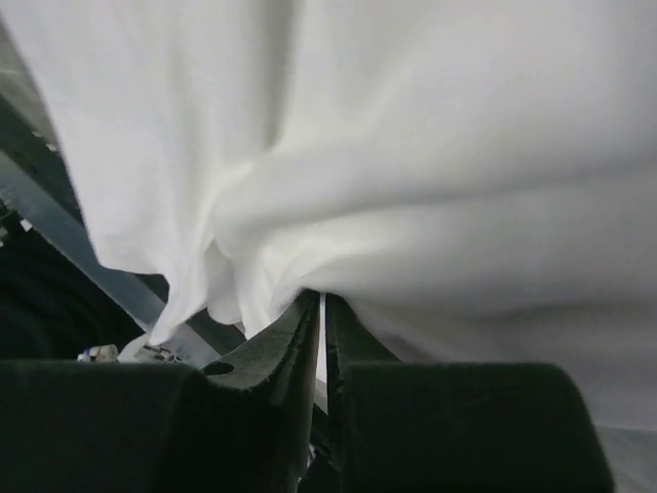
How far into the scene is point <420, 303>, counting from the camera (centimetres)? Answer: 11.7
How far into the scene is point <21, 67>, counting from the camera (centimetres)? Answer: 18.7
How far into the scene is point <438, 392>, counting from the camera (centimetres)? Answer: 3.3
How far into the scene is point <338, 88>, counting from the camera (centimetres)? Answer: 9.8
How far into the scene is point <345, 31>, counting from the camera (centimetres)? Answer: 8.7
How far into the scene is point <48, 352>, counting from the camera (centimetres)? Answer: 79.8
